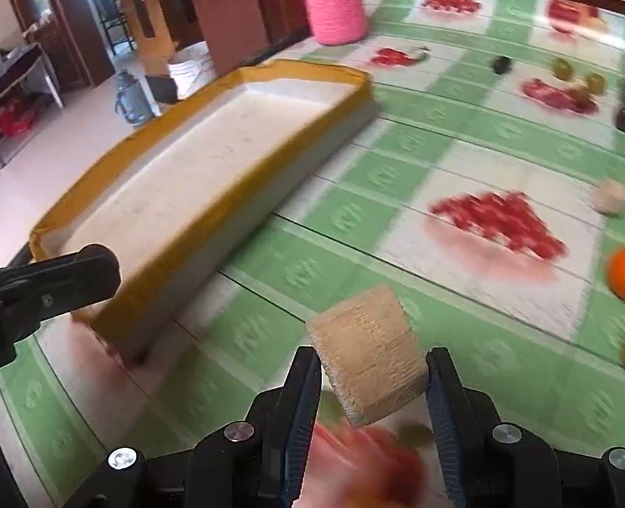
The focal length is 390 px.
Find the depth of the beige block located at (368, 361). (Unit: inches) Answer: About 4.1 in
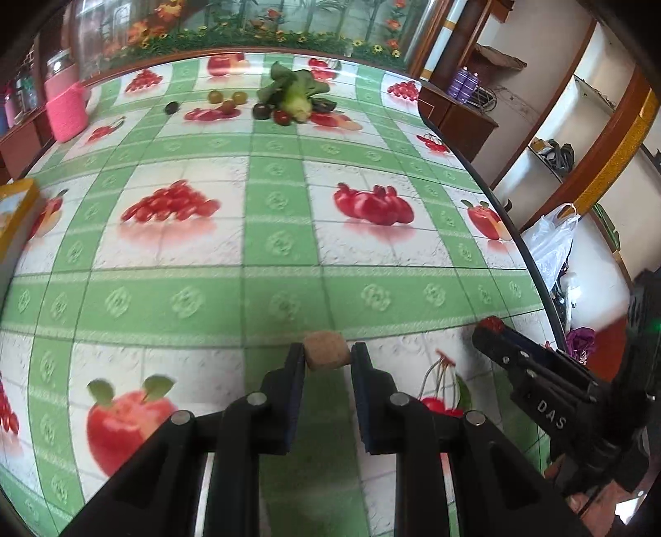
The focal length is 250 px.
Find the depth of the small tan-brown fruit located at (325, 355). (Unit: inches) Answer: About 4.4 in
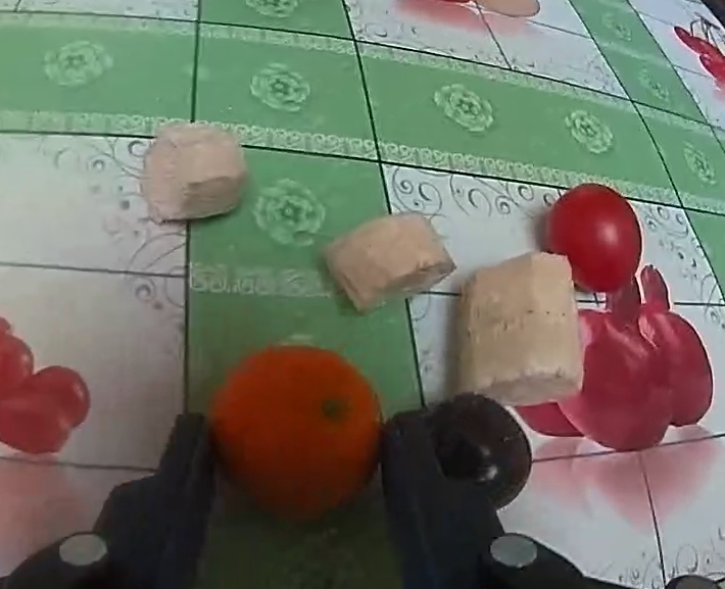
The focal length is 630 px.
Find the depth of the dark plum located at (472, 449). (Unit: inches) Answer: About 5.1 in
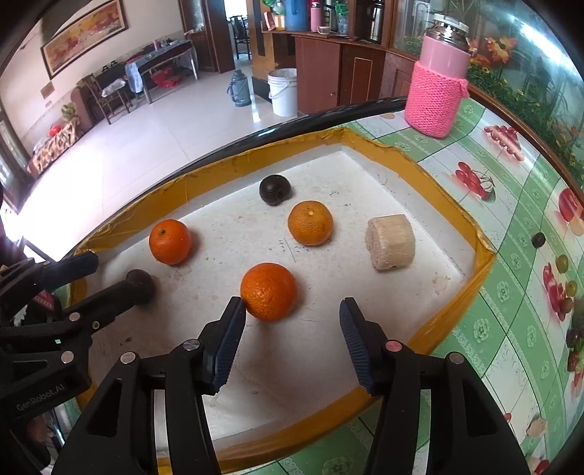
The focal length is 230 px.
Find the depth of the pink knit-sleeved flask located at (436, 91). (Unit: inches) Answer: About 7.3 in
